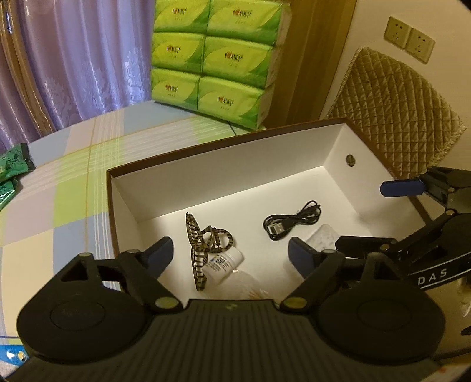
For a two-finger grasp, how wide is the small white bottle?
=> 3 cm.
